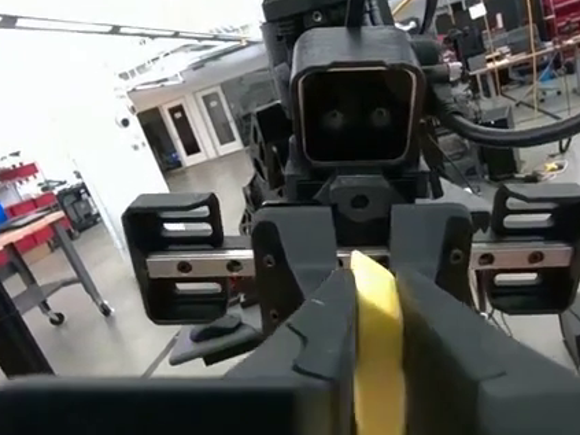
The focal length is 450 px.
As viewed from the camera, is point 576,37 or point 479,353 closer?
point 479,353

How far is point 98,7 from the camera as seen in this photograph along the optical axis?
13.059 feet

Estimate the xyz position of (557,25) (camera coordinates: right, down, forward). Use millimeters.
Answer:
(2898, -2086, 4497)

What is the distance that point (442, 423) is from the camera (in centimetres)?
7.1

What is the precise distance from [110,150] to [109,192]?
0.392m

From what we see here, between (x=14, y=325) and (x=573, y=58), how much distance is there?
18.528 feet

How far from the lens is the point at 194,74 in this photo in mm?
5193

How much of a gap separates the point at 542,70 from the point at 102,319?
508.6 cm

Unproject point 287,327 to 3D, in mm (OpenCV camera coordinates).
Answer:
(0, 18, 75)

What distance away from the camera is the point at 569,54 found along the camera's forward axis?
15.007 feet

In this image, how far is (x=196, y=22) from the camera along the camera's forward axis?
473.8 centimetres

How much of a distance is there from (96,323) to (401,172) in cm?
405.6

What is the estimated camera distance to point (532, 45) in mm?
4521

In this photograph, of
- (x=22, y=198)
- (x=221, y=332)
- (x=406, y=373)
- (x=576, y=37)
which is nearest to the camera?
(x=406, y=373)

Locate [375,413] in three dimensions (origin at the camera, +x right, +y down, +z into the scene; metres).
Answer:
(0.019, 0.043, 0.097)

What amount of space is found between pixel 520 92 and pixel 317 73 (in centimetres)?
542.3

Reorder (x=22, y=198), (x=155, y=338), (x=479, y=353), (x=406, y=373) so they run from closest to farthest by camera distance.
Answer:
(x=479, y=353) < (x=406, y=373) < (x=155, y=338) < (x=22, y=198)

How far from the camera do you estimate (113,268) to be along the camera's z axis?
4974mm

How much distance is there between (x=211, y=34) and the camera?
4859 mm

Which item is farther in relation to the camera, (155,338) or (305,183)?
(155,338)

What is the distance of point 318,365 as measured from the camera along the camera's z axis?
0.062 m

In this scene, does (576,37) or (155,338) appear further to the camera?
(576,37)

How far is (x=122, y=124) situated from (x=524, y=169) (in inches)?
145.50
